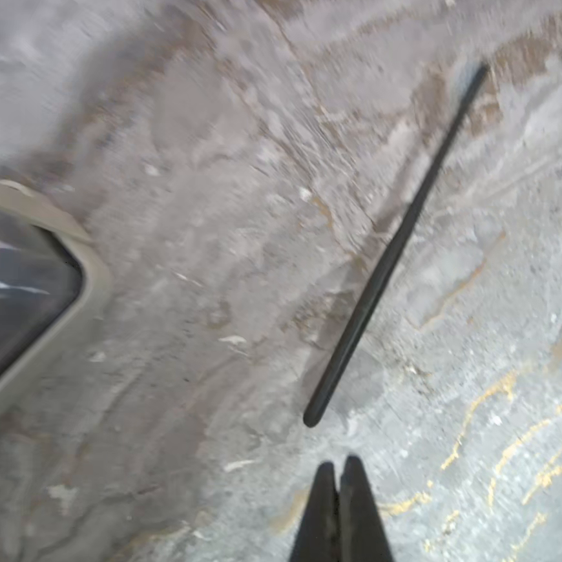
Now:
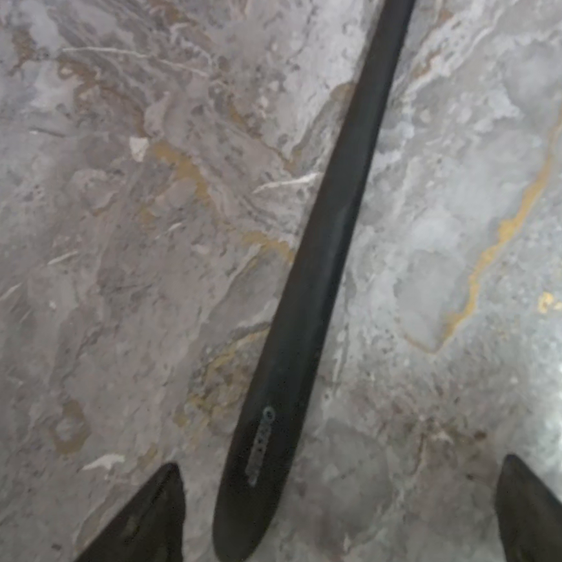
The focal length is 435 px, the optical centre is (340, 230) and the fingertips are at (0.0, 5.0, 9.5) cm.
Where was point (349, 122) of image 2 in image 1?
[405, 218]
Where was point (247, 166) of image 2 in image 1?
[354, 220]
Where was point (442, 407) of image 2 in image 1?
[415, 356]
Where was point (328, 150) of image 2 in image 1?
[395, 227]
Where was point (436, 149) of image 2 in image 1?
[440, 242]
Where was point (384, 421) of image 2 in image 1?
[386, 355]
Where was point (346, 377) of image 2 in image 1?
[374, 330]
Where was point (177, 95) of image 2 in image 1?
[331, 178]
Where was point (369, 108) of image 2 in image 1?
[413, 214]
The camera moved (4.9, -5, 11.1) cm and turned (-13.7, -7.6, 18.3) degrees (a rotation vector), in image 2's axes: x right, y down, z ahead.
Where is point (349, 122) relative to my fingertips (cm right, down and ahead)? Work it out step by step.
Same point in image 1: (405, 218)
Lens distortion: small
Without the rotation = (405, 218) rotated by (13.7, 7.6, -18.3) degrees = (444, 80)
Parallax in x = 444 - 349 = 95 px
Pixels from centre = 444 - 340 = 104 px
Depth = (focal length * move right - pixels from centre * move ahead) / parallax = (435 * 4.9 - 104 * 11.1) / 95 = (2131.5 - 1154.4) / 95 = 977.1 / 95 = 10.3 cm
Right of the camera ≈ 0.2 cm
Down from the camera ≈ -2.4 cm
Offset = (right, down, depth) - fingertips = (0.2, -2.4, 10.3) - (0.0, 5.0, 9.5) = (0.2, -7.4, 0.8) cm
Is that point where the fingertips would close? no
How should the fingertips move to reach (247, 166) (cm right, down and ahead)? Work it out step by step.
Same point in image 1: (354, 220)
Lens distortion: small
Without the rotation = (354, 220) rotated by (13.7, 7.6, -18.3) degrees = (392, 101)
Parallax in x = 392 - 247 = 145 px
Pixels from centre = 392 - 340 = 52 px
Depth = (focal length * move right - pixels from centre * move ahead) / parallax = (435 * 4.9 - 52 * 11.1) / 145 = (2131.5 - 577.2) / 145 = 1554.3 / 145 = 10.7 cm
Right of the camera = (x - centre x) * depth / focal length = (247 - 340) * 10.7 / 435 = -2.3 cm
Down from the camera = (y - centre y) * depth / focal length = (166 - 230) * 10.7 / 435 = -1.6 cm
Offset = (right, down, depth) - fingertips = (-2.3, -1.6, 10.7) - (0.0, 5.0, 9.5) = (-2.3, -6.6, 1.2) cm
Is that point where the fingertips would close? no
